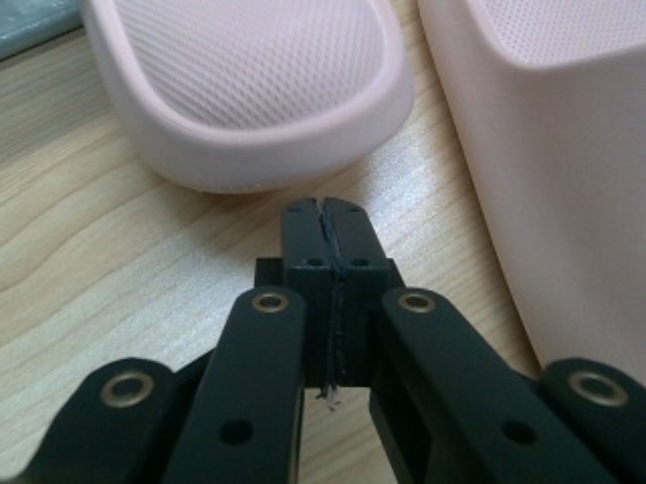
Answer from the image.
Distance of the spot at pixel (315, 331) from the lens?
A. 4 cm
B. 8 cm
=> B
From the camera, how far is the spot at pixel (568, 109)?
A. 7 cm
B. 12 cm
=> B
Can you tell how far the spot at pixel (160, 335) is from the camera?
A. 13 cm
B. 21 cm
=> A
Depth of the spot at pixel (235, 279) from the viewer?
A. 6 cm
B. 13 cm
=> B
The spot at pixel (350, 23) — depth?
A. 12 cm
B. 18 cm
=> A
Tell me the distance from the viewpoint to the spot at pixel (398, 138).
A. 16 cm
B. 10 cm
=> A
